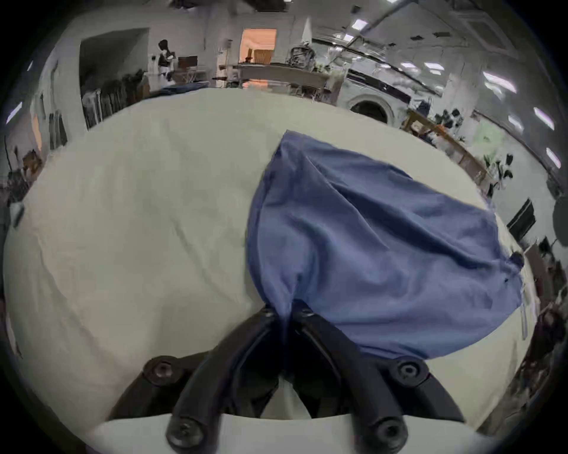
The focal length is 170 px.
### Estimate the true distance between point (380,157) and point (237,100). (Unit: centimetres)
45cm

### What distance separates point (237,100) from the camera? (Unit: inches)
16in

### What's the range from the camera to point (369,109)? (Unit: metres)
1.06m

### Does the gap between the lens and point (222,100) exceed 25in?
no

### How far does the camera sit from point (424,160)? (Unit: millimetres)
410mm

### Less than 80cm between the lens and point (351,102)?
no

